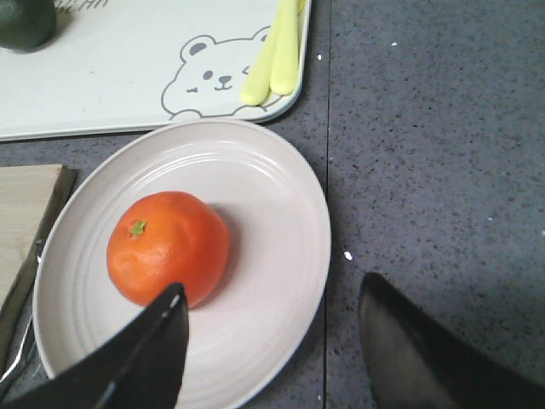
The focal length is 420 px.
**Question:** Could you tell me how far apart the spot at (174, 44) and the spot at (77, 310) really are? Give it in inches. A rough figure will do.
**Answer:** About 10 in.

**Question:** How far apart are the spot at (88, 260) and the spot at (66, 68) in real space, point to point? Give it in inches. A rough figure will do.
**Answer:** Close to 9 in.

**Question:** Relative to the camera, is the spot at (64, 81) farther off than the spot at (92, 186)?
**Answer:** Yep.

**Question:** does the spot at (174, 44) sit closer to the lens than the spot at (88, 260) does
**Answer:** Nope.

**Question:** Would the spot at (66, 68) be more than 30 in from the camera in this shot?
**Answer:** Nope.

**Question:** How much distance separates the camera from the spot at (77, 310)? Give it in inches. A rough figure will do.
**Answer:** Its depth is about 11 in.

**Question:** Work out how far the spot at (267, 204) is from the camera's viewpoint. Give it in inches. A rough figure will do.
**Answer:** That's 11 in.

